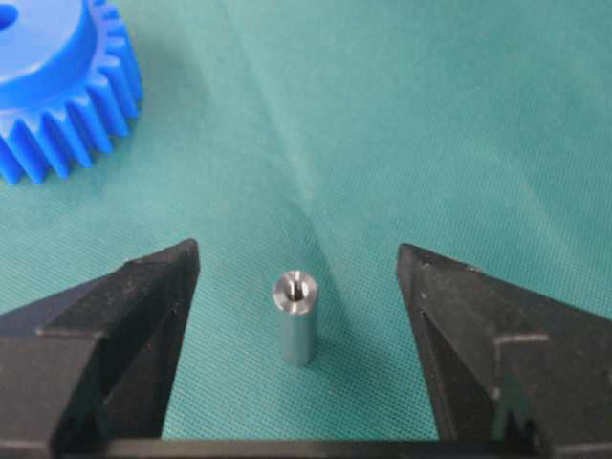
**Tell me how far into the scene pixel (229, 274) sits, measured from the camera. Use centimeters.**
21.5

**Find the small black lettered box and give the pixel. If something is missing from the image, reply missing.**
missing

